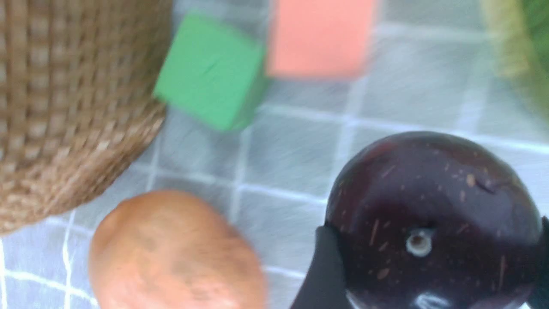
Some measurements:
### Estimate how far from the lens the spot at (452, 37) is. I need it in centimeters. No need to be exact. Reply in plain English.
17 cm, roughly.

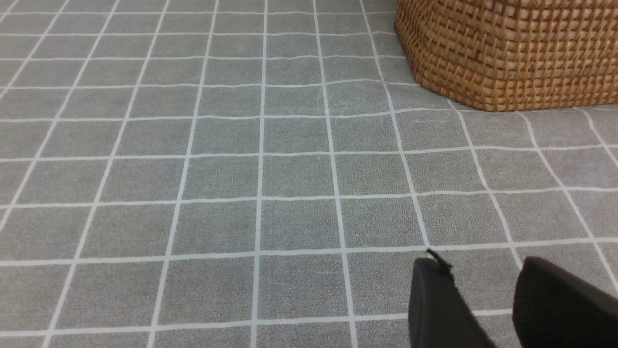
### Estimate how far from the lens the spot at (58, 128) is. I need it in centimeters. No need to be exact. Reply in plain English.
30 cm, roughly.

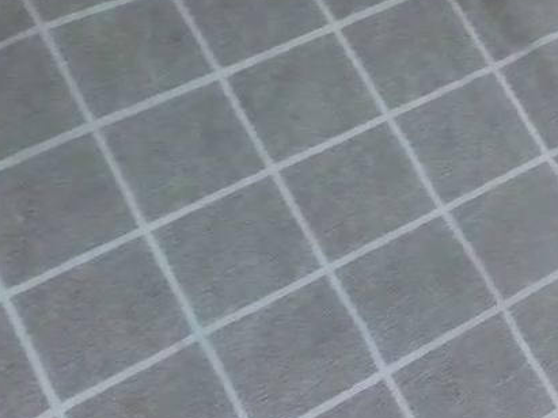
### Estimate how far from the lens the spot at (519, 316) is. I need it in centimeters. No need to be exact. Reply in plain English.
41 cm, roughly.

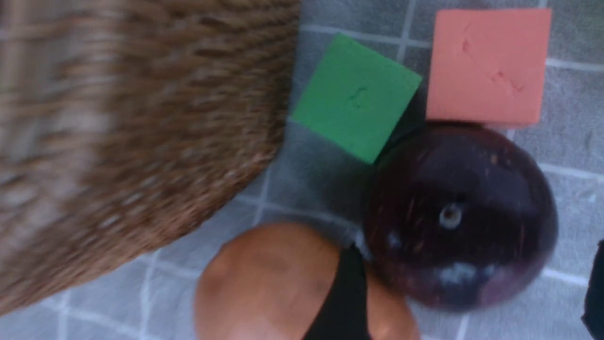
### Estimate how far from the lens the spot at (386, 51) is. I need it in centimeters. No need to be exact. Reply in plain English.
18 cm, roughly.

